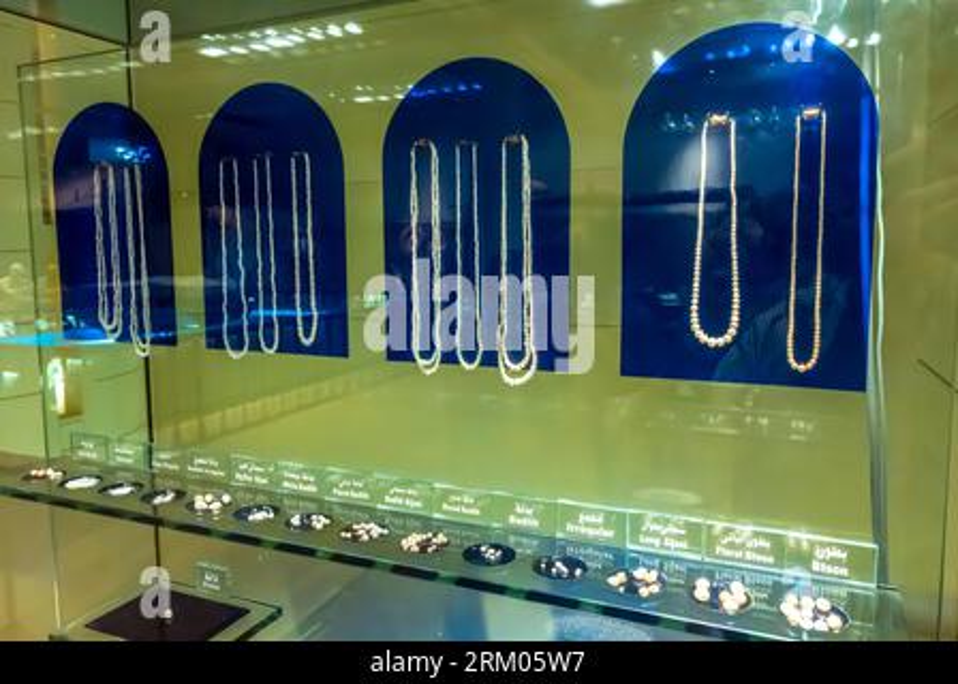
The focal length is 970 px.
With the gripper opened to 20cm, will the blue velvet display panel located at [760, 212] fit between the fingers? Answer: No.
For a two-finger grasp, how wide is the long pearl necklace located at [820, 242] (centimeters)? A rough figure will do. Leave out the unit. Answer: 4
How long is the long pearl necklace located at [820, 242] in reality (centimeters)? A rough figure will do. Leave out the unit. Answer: 31
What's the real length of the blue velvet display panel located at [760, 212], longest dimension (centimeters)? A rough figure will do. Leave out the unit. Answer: 43
